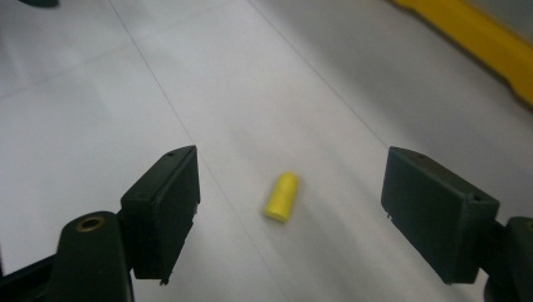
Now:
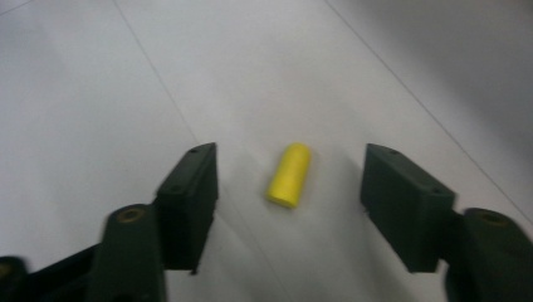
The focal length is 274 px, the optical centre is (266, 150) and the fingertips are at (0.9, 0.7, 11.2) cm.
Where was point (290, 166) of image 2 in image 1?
[282, 188]
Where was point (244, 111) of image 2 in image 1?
[247, 148]
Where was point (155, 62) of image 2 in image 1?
[178, 110]
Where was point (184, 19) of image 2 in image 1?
[200, 78]
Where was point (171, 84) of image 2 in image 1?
[190, 127]
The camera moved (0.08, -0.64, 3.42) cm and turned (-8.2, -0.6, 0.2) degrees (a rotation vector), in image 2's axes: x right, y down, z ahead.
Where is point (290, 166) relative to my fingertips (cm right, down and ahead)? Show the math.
In image 1: (282, 188)
Lens distortion: small, but the shift is too small to rely on once the turn is undone
Depth ≈ 10.2 cm
Right of the camera = (x - centre x) · depth / focal length = (290 - 266) · 10.2 / 274 = 0.9 cm
Down from the camera = (y - centre y) · depth / focal length = (166 - 150) · 10.2 / 274 = 0.6 cm
From the fingertips = (right, down, depth) - fingertips = (0.9, 0.6, 10.2) - (0.9, 0.7, 11.2) = (0.0, -0.1, -1.0) cm
Would closing now pinch that exact spot? yes
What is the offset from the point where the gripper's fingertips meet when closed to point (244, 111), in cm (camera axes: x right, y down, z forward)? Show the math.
In image 1: (247, 148)
Lens distortion: small
Corrected for the turn = (247, 148) rotated by (8.2, 0.6, -0.2) degrees = (250, 109)
Shift in x = 250 - 244 = 6 px, too small to triangulate
Depth ≈ 12.3 cm
Right of the camera = (x - centre x) · depth / focal length = (244 - 266) · 12.3 / 274 = -1.0 cm
Down from the camera = (y - centre y) · depth / focal length = (111 - 150) · 12.3 / 274 = -1.8 cm
From the fingertips = (right, down, depth) - fingertips = (-1.0, -1.8, 12.3) - (0.9, 0.7, 11.2) = (-1.9, -2.5, 1.1) cm
Would closing now pinch that exact spot? no
